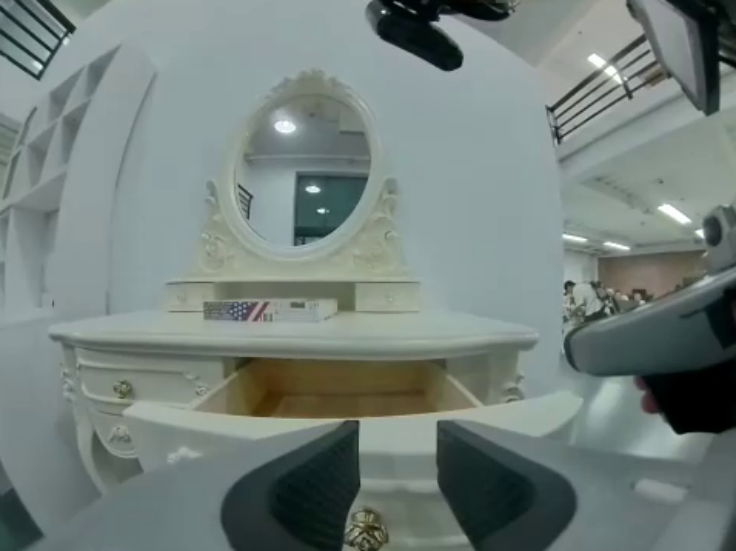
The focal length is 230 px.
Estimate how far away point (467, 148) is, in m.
0.761
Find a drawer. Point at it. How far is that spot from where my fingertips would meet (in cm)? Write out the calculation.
Where the fingertips would meet: pixel (416, 417), depth ≈ 11.0 cm
Drawer: pixel (373, 296), depth ≈ 58.7 cm
Forward = object depth - fingertip depth = 58.7 - 11.0 = 47.7 cm
Right of the fingertips ≈ -7.6 cm
Down from the fingertips ≈ -9.0 cm
Straight-line distance = √(forward² + right² + down²) = √(47.7² + (-7.6)² + (-9.0)²) = 49.1 cm
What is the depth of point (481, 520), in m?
0.071
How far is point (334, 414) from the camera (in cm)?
35.4
